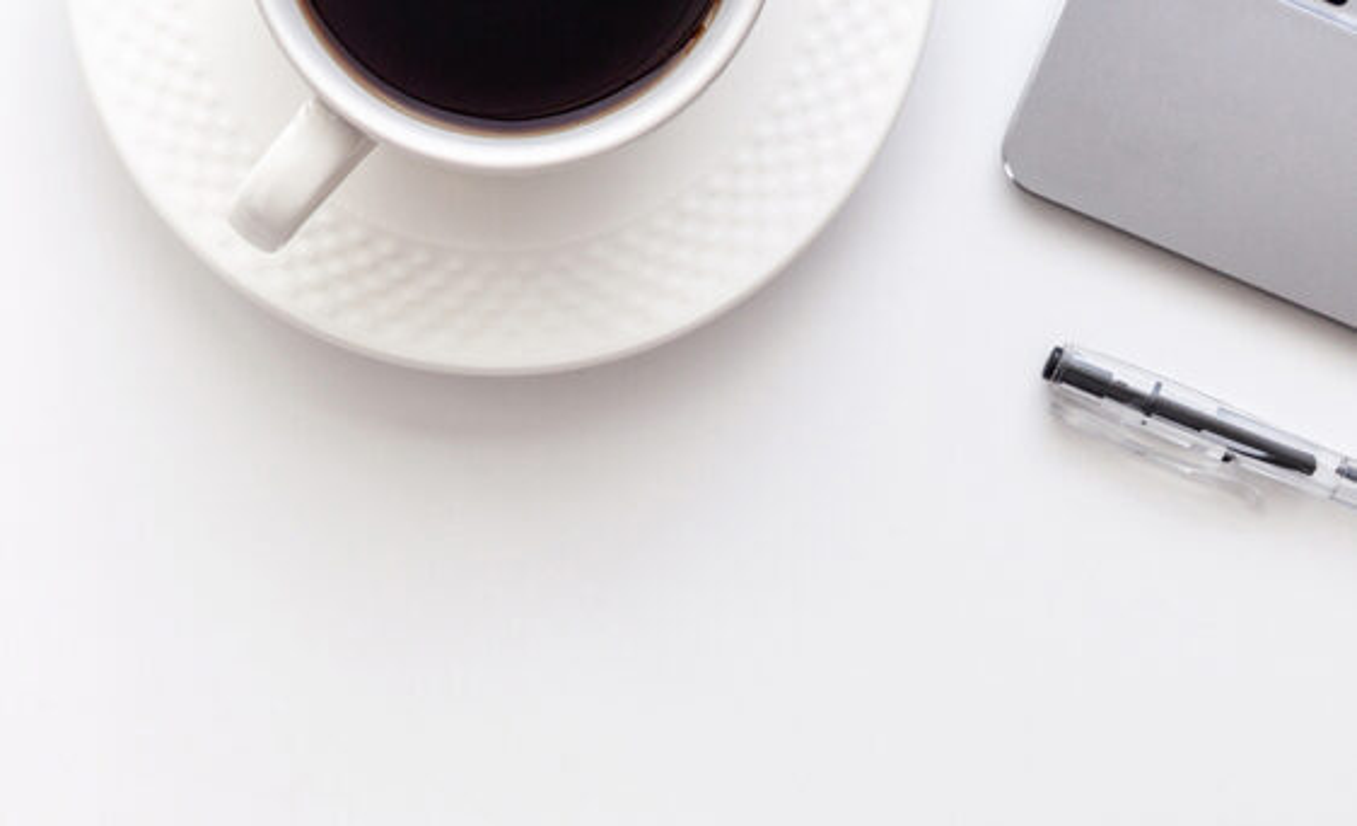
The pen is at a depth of 44.6 centimetres.
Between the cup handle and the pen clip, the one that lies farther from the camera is the pen clip.
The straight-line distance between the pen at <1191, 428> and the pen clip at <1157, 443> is 0.8 centimetres.
